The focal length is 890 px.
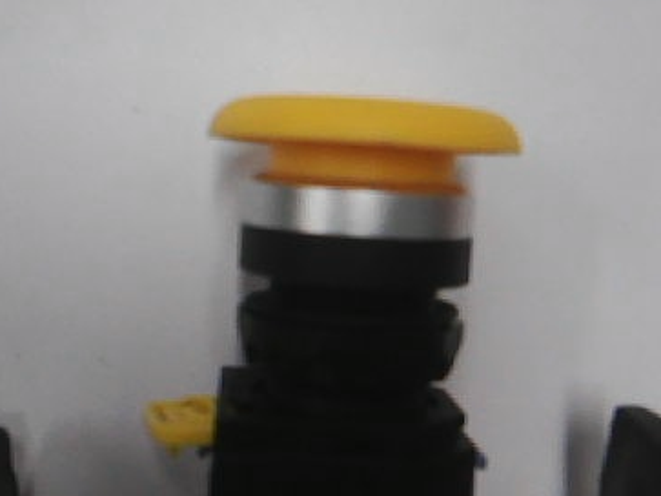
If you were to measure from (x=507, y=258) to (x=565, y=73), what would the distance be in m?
0.030

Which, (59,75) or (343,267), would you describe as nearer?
(343,267)

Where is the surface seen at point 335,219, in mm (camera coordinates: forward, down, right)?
(101, -3, 1)

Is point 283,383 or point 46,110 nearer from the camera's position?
point 283,383

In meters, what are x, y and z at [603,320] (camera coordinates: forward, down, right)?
(0.141, 0.011, 0.042)

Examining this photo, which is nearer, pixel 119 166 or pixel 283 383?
pixel 283 383

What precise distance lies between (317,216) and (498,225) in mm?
46

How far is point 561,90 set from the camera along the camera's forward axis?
13.9 centimetres

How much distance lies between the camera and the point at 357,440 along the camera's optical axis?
104mm

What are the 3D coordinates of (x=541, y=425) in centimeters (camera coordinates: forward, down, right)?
(14.0, 2.7, 3.3)

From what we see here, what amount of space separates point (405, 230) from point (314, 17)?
0.154ft

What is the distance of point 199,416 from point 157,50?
5.5cm

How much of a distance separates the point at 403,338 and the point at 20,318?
0.060m

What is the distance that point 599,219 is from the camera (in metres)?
0.141

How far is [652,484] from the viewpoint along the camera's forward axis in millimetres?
103

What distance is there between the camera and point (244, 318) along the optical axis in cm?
10.9

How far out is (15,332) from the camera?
0.429 feet

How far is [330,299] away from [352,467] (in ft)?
0.064

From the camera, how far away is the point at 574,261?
5.53 inches

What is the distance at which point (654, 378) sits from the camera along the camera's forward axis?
0.142 meters

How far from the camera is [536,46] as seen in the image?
0.455 feet
